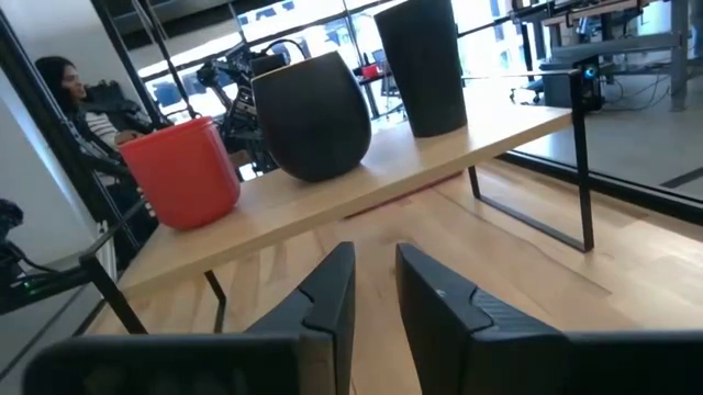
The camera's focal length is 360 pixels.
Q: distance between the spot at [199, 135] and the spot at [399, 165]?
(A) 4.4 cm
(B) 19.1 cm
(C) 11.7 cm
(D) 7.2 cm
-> B
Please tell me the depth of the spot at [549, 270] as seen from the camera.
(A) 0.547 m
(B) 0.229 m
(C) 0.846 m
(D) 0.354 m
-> D
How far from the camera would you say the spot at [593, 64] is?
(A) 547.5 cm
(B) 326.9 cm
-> B
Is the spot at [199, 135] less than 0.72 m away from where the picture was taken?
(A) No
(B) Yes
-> B
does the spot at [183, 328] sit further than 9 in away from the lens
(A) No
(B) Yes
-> B
